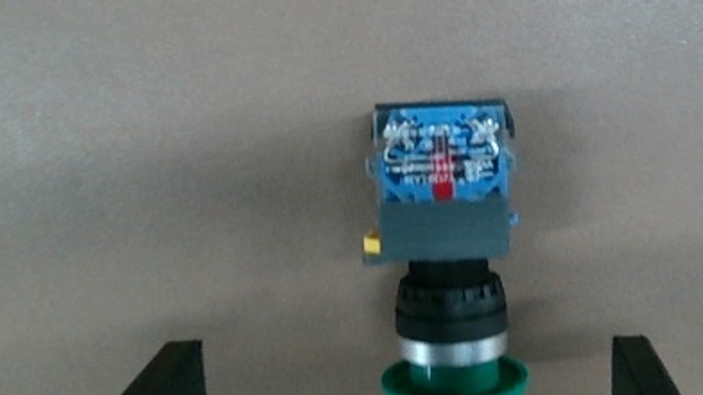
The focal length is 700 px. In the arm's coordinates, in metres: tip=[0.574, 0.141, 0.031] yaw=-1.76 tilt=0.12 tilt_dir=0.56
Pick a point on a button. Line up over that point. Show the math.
Button: at (445, 248)
Going straight down, the gripper lands at: (413, 336)
Offset right in the picture ≈ 0.008 m
Offset up in the picture ≈ 0.022 m
Picture right, in the arm's axes = (cos(yaw), sin(yaw)) = (cos(-1.76), sin(-1.76)) = (-0.188, -0.982)
Picture up, in the arm's axes = (-sin(yaw), cos(yaw)) = (0.982, -0.188)
Move = offset right × picture right + offset up × picture up = 0.008 × (-0.188, -0.982) + 0.022 × (0.982, -0.188) = (0.020, -0.012) m
Target = tip + move = (0.574, 0.141) + (0.020, -0.012) = (0.594, 0.129) m
Length of the move = √(0.020² + (-0.012)²) = 0.023 m
Lined up already (within 0.02 m)? 0.023 ≥ 0.02, so no
